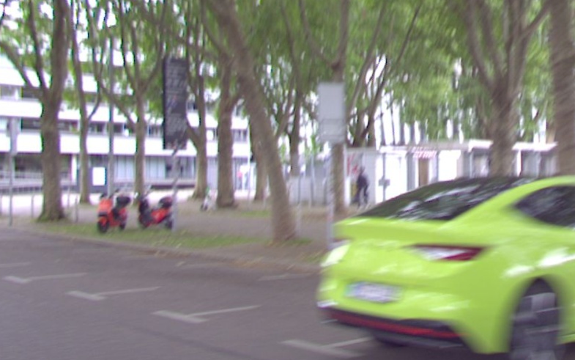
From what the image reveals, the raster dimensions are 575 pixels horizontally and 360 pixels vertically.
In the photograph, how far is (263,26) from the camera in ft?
86.7

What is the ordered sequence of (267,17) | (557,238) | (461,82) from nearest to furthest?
1. (557,238)
2. (267,17)
3. (461,82)

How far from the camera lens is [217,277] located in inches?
529

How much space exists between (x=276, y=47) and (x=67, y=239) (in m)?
10.7

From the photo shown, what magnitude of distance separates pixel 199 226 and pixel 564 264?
21480 mm

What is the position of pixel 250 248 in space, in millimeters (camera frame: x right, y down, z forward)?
(-817, 1570, 17865)

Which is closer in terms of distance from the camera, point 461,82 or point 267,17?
point 267,17

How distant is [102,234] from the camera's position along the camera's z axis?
76.4ft

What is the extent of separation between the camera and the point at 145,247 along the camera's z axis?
2017 centimetres

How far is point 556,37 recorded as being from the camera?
1054cm

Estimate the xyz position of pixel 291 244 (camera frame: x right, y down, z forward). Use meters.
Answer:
(0.12, 1.43, 16.99)

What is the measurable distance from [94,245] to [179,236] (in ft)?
7.72

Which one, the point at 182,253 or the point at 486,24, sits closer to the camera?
the point at 182,253

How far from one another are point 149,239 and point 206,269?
767 centimetres

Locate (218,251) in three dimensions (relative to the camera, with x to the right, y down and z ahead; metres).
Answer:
(-1.55, 1.65, 18.14)

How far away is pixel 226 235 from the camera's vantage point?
22.8 meters

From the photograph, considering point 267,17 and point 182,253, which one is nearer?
point 182,253

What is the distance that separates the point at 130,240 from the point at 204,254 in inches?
198

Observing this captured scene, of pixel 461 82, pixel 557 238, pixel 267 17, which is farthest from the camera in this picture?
pixel 461 82

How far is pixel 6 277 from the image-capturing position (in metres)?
13.6

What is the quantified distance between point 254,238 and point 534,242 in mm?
16153

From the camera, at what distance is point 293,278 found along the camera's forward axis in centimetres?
1303

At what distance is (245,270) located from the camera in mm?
14569
